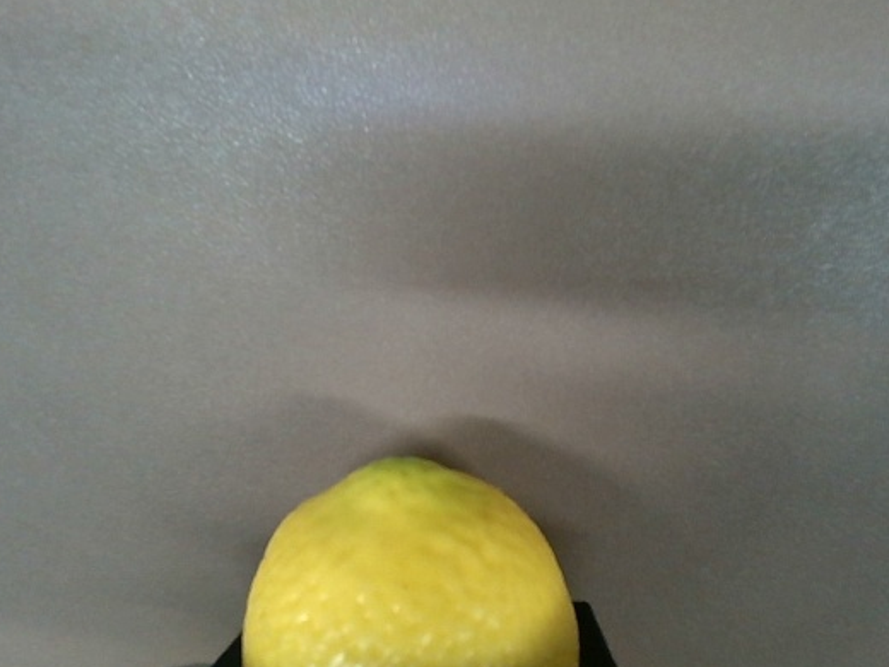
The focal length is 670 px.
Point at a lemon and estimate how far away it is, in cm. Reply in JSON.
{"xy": [409, 647], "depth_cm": 10.5}
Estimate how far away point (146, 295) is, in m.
0.144
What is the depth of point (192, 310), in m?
0.145
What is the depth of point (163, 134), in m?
0.133
